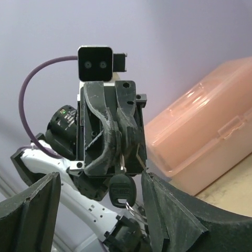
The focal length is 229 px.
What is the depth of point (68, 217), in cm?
84.8
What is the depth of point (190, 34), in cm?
78.4
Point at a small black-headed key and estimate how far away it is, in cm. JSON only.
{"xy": [122, 190], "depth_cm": 16.5}
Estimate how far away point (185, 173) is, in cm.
62.7
